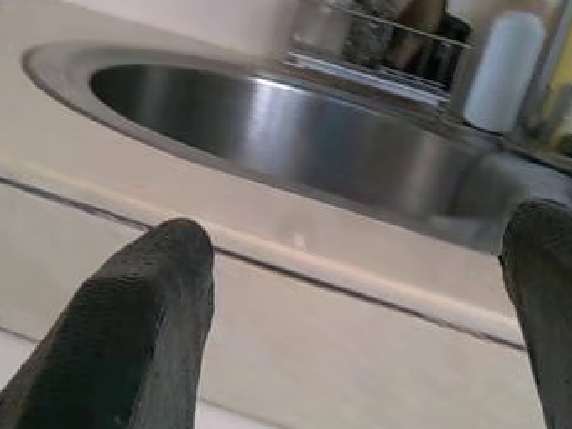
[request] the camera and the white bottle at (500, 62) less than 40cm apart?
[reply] no
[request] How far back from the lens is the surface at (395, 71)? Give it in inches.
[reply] Maybe 29.4in.
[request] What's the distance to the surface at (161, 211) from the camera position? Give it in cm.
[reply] That's 27.6cm.
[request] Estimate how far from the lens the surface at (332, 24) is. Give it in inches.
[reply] 30.2in.
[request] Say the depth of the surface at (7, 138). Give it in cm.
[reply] Depth: 30.5cm.
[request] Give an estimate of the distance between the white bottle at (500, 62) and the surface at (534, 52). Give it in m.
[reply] Close to 0.036m.
